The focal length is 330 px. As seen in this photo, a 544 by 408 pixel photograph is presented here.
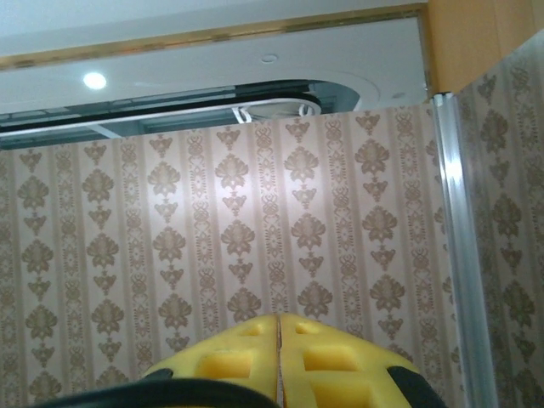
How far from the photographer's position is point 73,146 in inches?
27.18

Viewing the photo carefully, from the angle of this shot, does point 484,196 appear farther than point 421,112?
No

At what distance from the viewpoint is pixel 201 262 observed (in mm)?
667

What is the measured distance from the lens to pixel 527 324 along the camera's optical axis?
19.17 inches

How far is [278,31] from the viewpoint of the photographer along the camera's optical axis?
2131 mm

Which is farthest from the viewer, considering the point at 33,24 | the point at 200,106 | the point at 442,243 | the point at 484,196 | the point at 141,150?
the point at 200,106

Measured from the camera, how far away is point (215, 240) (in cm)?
66.7

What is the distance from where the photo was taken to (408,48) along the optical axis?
2.189 meters

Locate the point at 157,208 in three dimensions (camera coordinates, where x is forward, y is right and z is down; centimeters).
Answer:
(67.6, -23.8, 1.0)

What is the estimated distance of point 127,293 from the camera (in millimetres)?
672

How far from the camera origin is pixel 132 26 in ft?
6.667

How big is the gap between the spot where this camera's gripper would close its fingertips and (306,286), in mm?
578

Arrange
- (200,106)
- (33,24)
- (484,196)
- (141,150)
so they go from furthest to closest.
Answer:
1. (200,106)
2. (33,24)
3. (141,150)
4. (484,196)

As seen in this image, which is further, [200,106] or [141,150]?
[200,106]

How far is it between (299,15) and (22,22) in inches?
65.30

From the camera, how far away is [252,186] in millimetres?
668

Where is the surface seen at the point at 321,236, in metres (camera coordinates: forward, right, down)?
(0.656, 0.093, 0.065)

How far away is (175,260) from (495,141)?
606mm

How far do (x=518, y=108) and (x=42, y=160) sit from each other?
865 mm

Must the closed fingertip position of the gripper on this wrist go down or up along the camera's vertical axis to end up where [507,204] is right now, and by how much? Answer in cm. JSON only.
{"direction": "up", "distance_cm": 3.5}

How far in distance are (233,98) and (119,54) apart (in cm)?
105.8

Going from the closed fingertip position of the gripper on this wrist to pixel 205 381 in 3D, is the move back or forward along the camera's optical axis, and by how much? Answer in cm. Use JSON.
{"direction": "back", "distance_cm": 3.4}

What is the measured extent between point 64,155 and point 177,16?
1.668 metres

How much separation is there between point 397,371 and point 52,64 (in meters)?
2.855

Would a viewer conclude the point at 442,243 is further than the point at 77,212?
No

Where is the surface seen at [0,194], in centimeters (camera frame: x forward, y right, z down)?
(69.4, -58.0, -2.0)

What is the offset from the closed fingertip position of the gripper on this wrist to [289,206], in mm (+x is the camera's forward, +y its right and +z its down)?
(569, 29, -31)
